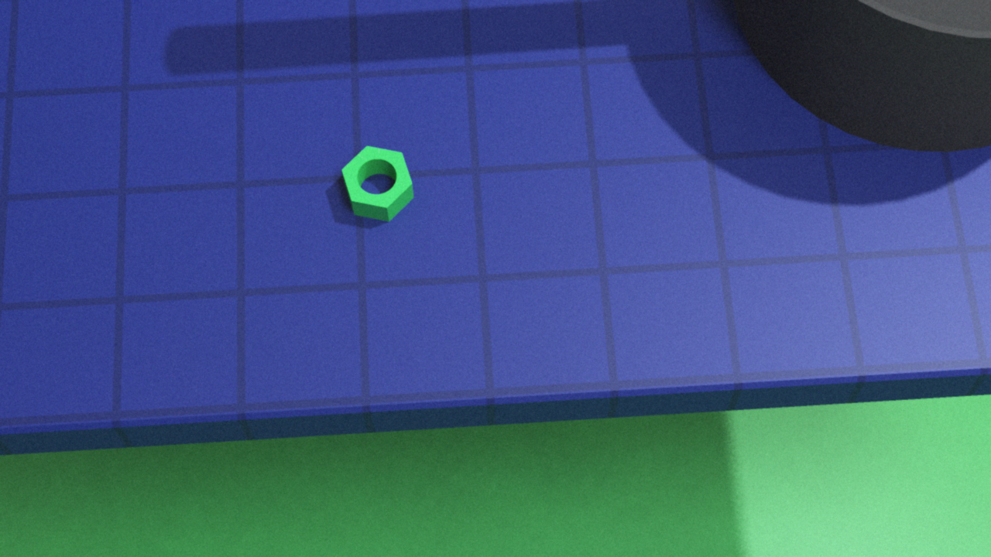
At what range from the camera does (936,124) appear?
689 mm

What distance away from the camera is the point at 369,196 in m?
0.69

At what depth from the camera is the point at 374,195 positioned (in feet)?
2.27

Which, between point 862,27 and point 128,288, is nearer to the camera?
point 862,27

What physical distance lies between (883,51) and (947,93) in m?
0.04

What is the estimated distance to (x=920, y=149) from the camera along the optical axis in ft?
2.33

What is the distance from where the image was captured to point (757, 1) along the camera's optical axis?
0.70 meters

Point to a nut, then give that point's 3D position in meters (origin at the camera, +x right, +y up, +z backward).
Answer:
(369,167), at (-0.052, 0.046, -0.702)

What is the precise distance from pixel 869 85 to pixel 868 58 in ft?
0.06

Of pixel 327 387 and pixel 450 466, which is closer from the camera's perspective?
pixel 327 387

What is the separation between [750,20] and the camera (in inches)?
28.31

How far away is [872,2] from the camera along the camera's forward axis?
0.63 meters

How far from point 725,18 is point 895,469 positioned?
73.9cm

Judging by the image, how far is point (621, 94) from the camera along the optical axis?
724mm

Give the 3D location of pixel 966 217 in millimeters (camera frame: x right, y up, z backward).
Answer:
(194, 25, -700)

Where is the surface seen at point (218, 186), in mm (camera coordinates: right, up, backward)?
(-115, 38, -708)

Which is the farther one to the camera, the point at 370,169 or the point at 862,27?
the point at 370,169

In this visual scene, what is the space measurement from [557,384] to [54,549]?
81.1cm
